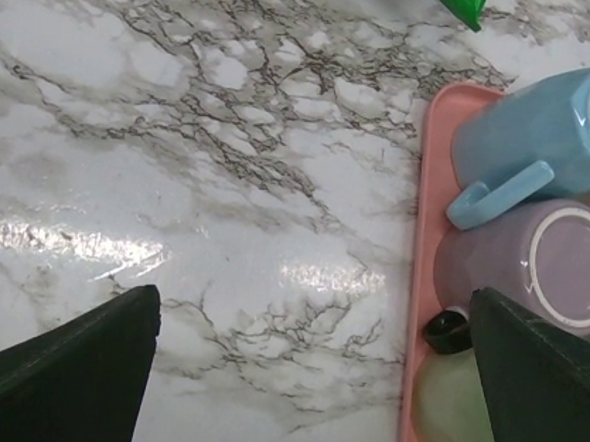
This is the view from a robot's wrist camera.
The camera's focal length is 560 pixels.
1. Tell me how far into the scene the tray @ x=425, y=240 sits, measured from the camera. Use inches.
The scene depth at the tray @ x=425, y=240 is 14.9 inches.
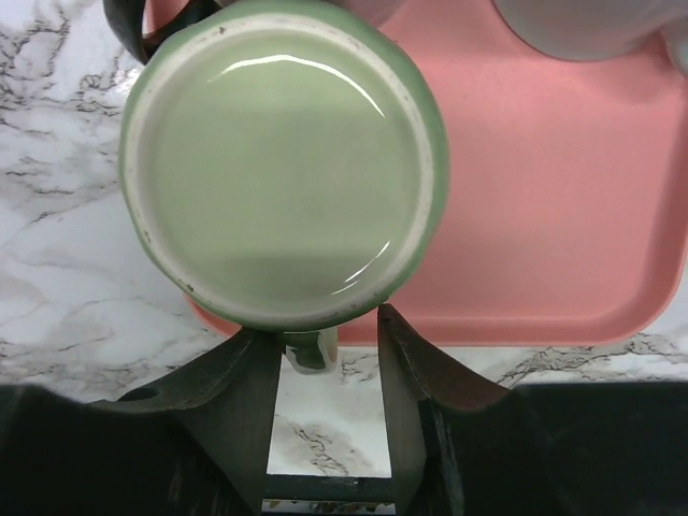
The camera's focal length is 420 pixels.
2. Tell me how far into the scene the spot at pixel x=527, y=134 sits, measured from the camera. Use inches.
The scene depth at the spot at pixel x=527, y=134 is 6.9 inches.
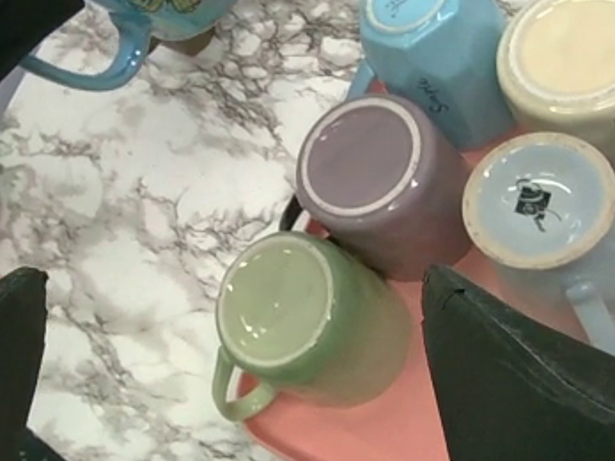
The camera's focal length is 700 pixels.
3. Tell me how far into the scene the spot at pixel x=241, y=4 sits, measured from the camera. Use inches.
The scene depth at the spot at pixel x=241, y=4 is 23.6 inches.
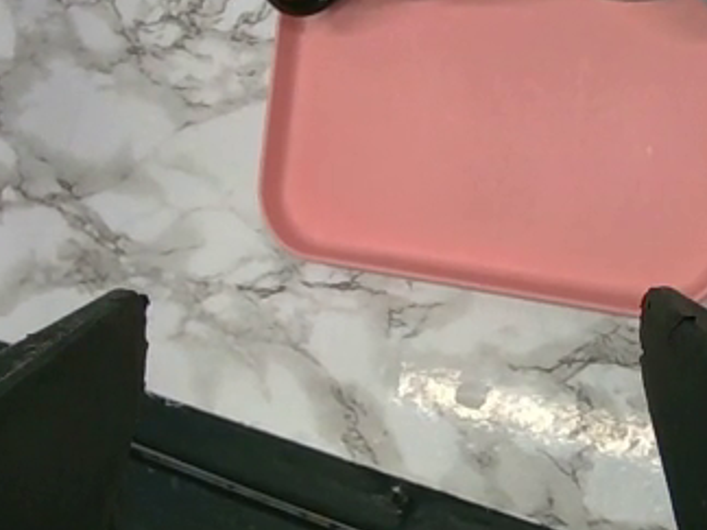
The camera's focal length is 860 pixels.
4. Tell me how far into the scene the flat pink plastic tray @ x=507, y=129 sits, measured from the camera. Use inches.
The scene depth at the flat pink plastic tray @ x=507, y=129 is 13.9 inches.
